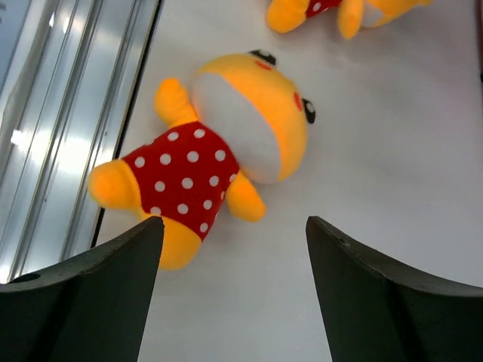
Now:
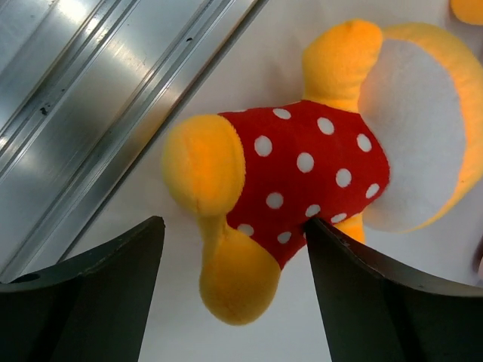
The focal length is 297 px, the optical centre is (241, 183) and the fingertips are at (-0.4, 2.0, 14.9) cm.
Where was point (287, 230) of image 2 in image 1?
[181, 202]
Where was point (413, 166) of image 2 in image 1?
[233, 129]
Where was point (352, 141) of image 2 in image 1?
[190, 136]
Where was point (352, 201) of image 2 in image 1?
[211, 166]
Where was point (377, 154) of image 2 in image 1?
[210, 135]
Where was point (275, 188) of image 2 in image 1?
[156, 179]
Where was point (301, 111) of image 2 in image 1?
[161, 135]
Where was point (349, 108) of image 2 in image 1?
[191, 119]
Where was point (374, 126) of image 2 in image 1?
[205, 121]
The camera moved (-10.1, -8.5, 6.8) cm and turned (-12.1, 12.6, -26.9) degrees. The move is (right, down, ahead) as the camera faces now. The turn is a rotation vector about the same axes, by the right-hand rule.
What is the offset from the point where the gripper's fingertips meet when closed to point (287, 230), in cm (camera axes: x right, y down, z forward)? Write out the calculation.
Same point in image 1: (181, 202)
Lens distortion: small
With the camera's turn undone = (181, 202) rotated by (12.1, -12.6, 26.9) degrees = (122, 92)
Parallax in x = 122 - 287 = -165 px
Pixels from centre = 122 - 241 = -119 px
Depth = (focal length · move right - pixels from centre · move ahead) / parallax = (297 · (-10.1) - (-119) · 6.8) / (-165) = (-2999.7 - (-809.2)) / (-165) = -2190.5 / (-165) = 13.3 cm
Right of the camera = (x - centre x) · depth / focal length = (287 - 241) · 13.3 / 297 = 2.1 cm
Down from the camera = (y - centre y) · depth / focal length = (230 - 183) · 13.3 / 297 = 2.1 cm
From the fingertips = (right, down, depth) - fingertips = (2.1, 2.1, 13.3) - (-0.4, 2.0, 14.9) = (2.5, 0.1, -1.6) cm
Between the fingers? maybe
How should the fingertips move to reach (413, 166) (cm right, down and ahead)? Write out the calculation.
Same point in image 1: (233, 129)
Lens distortion: small
With the camera's turn undone = (233, 129) rotated by (12.1, -12.6, 26.9) degrees = (209, 47)
Parallax in x = 209 - 413 = -204 px
Pixels from centre = 209 - 241 = -32 px
Depth = (focal length · move right - pixels from centre · move ahead) / parallax = (297 · (-10.1) - (-32) · 6.8) / (-204) = (-2999.7 - (-217.6)) / (-204) = -2782.1 / (-204) = 13.6 cm
Right of the camera = (x - centre x) · depth / focal length = (413 - 241) · 13.6 / 297 = 7.9 cm
Down from the camera = (y - centre y) · depth / focal length = (166 - 183) · 13.6 / 297 = -0.8 cm
From the fingertips = (right, down, depth) - fingertips = (7.9, -0.8, 13.6) - (-0.4, 2.0, 14.9) = (8.3, -2.8, -1.3) cm
Between the fingers? no
